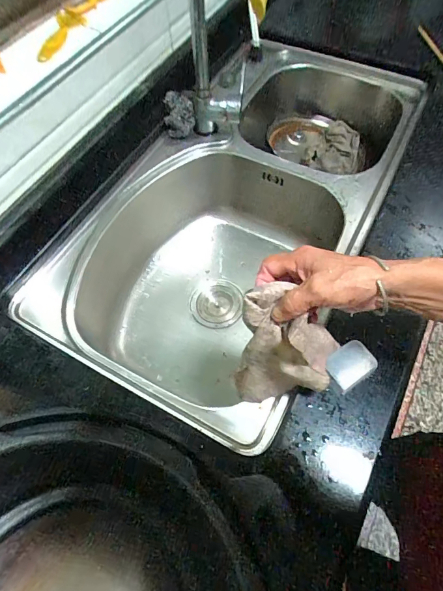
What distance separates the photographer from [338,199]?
2.191ft

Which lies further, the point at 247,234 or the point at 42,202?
the point at 247,234

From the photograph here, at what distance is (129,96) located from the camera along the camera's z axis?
0.667m

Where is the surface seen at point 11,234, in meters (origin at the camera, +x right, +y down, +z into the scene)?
(-0.324, -0.094, 0.582)

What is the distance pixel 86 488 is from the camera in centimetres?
39.1

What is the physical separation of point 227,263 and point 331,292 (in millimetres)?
477

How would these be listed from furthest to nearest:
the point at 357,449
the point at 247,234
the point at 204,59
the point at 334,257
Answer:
the point at 247,234
the point at 204,59
the point at 357,449
the point at 334,257

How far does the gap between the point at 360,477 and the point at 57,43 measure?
725 millimetres

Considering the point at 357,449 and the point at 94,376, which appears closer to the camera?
the point at 357,449

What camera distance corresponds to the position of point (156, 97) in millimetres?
690

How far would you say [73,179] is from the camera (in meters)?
0.667

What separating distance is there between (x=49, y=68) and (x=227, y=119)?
1.018 ft

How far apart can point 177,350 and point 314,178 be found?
414 mm

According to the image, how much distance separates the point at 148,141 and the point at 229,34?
28.7 cm

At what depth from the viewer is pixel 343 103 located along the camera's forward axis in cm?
102.1

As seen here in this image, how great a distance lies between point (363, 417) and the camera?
1.488 ft

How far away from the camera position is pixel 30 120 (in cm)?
55.4

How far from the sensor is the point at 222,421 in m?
0.490

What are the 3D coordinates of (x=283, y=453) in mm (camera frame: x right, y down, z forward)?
(72, 186, 444)

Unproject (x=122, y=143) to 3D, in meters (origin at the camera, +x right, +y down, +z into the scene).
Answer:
(-0.183, -0.279, 0.691)

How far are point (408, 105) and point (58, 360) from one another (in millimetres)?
833

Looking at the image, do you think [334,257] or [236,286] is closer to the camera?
[334,257]

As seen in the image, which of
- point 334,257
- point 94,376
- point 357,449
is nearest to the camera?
point 334,257
